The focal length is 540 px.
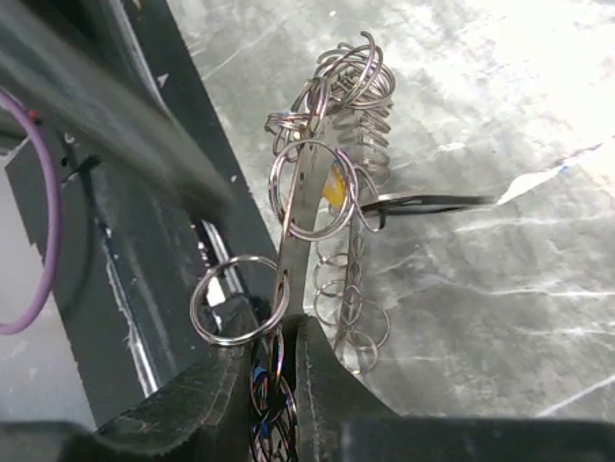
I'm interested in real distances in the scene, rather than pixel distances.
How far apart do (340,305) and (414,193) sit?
6.1 centimetres

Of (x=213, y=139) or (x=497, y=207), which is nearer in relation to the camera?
(x=497, y=207)

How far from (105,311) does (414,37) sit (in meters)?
0.229

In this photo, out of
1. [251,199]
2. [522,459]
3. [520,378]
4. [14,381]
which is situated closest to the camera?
[522,459]

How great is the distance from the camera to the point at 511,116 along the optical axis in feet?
0.743

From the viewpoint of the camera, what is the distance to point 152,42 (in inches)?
12.93

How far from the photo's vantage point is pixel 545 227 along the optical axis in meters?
0.216

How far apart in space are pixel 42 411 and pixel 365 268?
239 millimetres

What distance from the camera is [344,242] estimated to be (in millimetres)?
253

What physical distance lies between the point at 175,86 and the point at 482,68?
174 mm

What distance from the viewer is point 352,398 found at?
0.086 metres

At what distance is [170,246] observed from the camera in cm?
30.1

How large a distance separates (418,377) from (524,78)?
0.134 m

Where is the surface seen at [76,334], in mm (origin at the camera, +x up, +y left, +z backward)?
(-65, 144, -326)

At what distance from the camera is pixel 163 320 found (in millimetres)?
298

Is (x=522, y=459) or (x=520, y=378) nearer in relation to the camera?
(x=522, y=459)

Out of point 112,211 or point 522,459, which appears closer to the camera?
point 522,459

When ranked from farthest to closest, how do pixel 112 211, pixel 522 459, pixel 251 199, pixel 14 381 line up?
pixel 14 381, pixel 112 211, pixel 251 199, pixel 522 459

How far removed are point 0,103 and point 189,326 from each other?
230 millimetres

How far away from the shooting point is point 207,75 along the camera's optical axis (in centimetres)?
30.4

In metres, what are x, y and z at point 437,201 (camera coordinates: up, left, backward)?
(0.013, -0.057, -0.237)

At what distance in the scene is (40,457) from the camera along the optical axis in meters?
0.032

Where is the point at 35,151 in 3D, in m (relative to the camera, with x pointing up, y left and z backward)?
(0.054, 0.183, -0.357)
